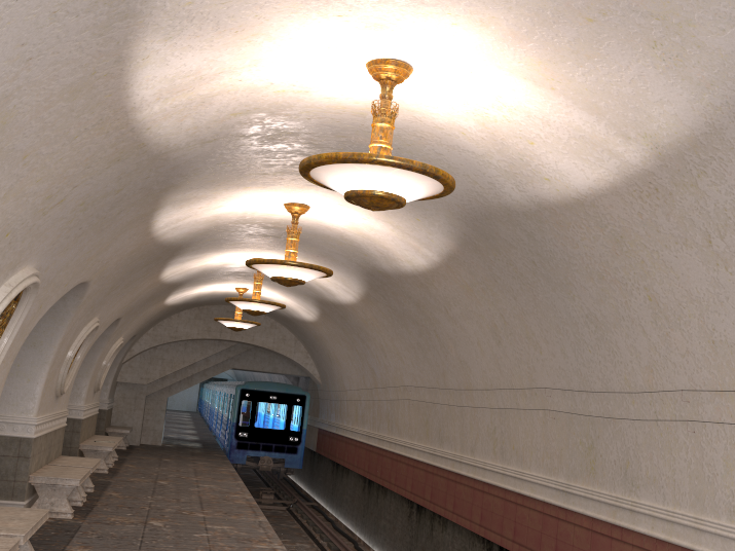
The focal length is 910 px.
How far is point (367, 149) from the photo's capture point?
796 centimetres

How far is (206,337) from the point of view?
24466 mm

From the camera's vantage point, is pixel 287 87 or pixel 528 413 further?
pixel 528 413

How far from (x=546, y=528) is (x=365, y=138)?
4.64 meters

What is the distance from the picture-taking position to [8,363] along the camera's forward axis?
8880 mm

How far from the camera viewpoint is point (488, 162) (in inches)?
286

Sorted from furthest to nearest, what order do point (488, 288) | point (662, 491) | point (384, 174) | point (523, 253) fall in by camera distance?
point (488, 288)
point (523, 253)
point (662, 491)
point (384, 174)

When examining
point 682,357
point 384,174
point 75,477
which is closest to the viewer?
point 384,174

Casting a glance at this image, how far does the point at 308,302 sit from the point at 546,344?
10.1m

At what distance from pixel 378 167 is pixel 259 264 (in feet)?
16.5

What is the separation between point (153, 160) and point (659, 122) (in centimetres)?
395

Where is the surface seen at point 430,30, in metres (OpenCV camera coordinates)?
(0.37, -1.42, 5.34)

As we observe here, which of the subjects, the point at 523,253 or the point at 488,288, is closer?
the point at 523,253

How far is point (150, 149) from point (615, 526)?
5098 millimetres

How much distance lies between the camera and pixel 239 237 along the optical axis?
1311cm

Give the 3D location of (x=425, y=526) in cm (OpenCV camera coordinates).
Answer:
(91, 398, 1429)

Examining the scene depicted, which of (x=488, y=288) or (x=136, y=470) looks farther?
(x=136, y=470)

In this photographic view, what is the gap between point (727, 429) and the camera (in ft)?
20.9

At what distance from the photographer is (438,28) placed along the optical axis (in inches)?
208

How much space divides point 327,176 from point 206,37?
3.65 feet

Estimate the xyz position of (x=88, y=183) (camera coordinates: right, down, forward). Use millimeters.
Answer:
(-2036, -671, 6853)

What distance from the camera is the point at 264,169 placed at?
887 cm

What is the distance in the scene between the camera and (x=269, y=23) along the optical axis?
5158mm
